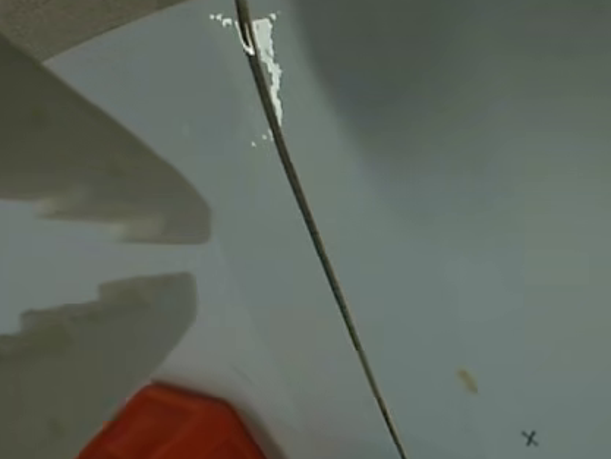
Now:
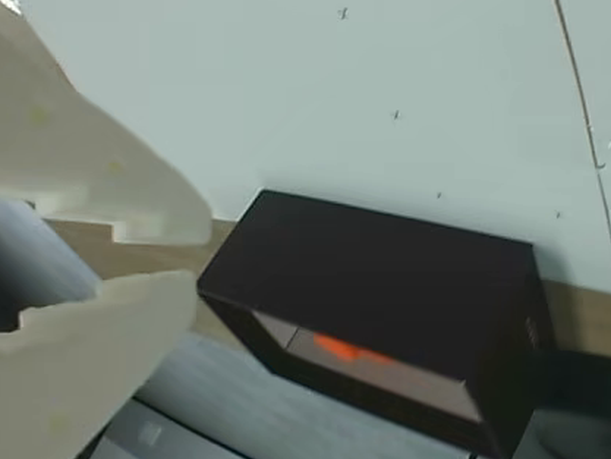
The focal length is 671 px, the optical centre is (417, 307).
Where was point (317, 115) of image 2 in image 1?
hidden
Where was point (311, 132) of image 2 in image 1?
hidden
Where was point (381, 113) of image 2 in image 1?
hidden
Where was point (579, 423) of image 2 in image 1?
out of view
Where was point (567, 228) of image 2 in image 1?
out of view
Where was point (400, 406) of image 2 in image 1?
out of view
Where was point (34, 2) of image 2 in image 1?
out of view
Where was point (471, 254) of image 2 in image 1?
out of view
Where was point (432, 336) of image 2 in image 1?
out of view
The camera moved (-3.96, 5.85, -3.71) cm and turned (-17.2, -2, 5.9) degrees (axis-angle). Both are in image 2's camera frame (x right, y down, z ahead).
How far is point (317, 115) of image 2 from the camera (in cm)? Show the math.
Same point in image 1: hidden, so can't triangulate
Estimated depth ≈ 25.2 cm
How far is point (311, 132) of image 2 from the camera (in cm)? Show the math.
Same point in image 1: hidden, so can't triangulate
Estimated depth ≈ 26.5 cm
